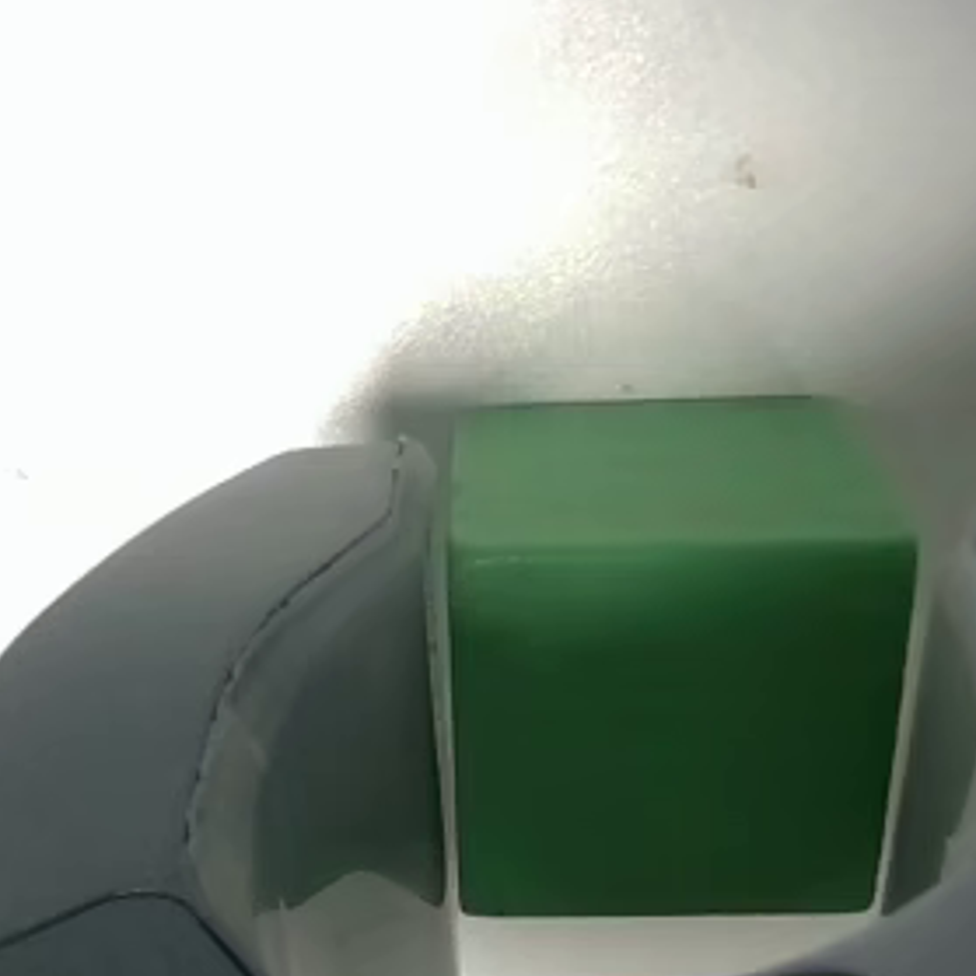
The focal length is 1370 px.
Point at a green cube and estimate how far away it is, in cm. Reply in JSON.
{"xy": [680, 578], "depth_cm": 11.0}
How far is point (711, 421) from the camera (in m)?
0.138
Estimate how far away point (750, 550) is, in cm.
10.9
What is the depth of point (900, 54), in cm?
13.0
